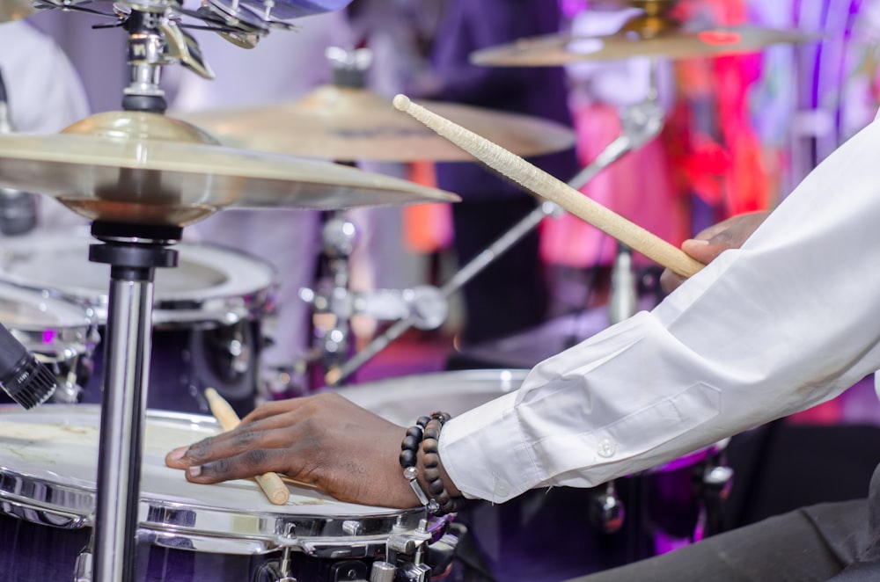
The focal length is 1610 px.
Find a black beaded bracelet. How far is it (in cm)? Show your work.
Pixel: (430, 462)
Endpoints: (419, 418), (436, 514)
Span in pixels = √((436 - 419)² + (514 - 418)²) = 97 px
Physical span ≈ 8.4 cm
Distance from the camera = focal length · physical span / span in pixels = 1610 · 8.4 / 97 = 139.4 cm
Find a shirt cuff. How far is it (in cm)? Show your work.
Pixel: (480, 443)
Endpoints: (477, 407), (500, 502)
Span in pixels = √((500 - 477)² + (502 - 407)²) = 98 px
Physical span ≈ 8.3 cm
Distance from the camera = focal length · physical span / span in pixels = 1610 · 8.3 / 98 = 136.4 cm
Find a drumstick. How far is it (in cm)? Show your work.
Pixel: (555, 190)
Endpoints: (394, 98), (695, 272)
Span in pixels = √((695 - 394)² + (272 - 98)²) = 348 px
Physical span ≈ 27.7 cm
Distance from the camera = focal length · physical span / span in pixels = 1610 · 27.7 / 348 = 128.2 cm
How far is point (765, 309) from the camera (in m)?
1.286
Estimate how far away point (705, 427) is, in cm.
130.5
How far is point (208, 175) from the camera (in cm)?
116.3
